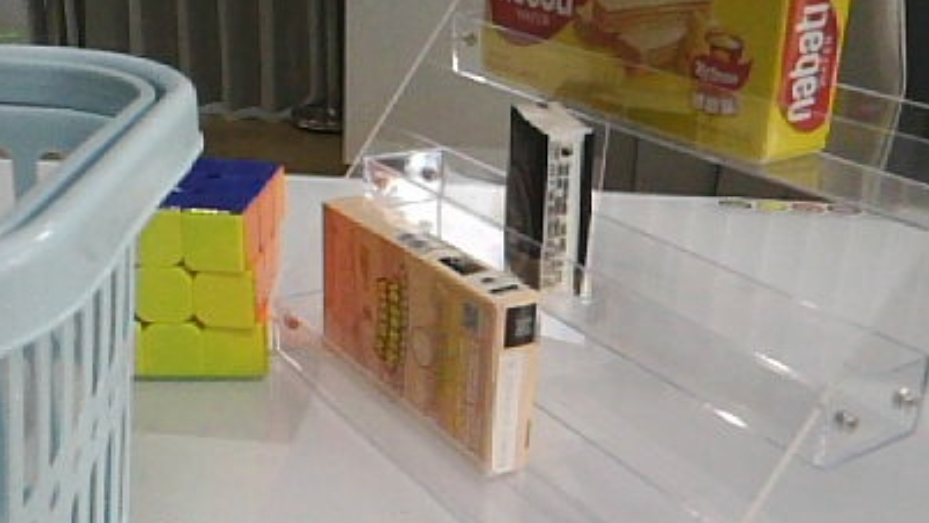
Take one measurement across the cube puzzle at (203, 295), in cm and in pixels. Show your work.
True size ~ 11.3 cm
Opposite edges: (195, 375), (218, 161)
Size in the image = sqrt((218 - 195)**2 + (375 - 161)**2) = 215 px
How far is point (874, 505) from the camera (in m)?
0.496
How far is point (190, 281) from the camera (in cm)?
55.0
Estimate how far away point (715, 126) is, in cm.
46.8
